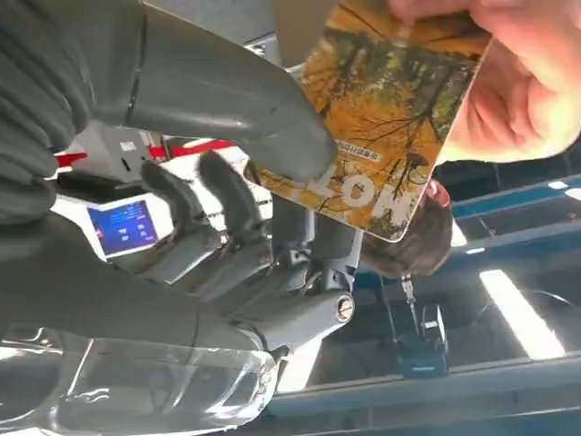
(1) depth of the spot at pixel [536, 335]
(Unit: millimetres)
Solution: approximately 2357 millimetres
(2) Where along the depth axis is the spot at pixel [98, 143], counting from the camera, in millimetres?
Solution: approximately 1282 millimetres
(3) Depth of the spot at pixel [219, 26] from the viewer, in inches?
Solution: approximately 113.3 inches
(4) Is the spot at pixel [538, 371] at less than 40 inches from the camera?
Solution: no
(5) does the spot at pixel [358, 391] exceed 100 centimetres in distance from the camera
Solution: yes
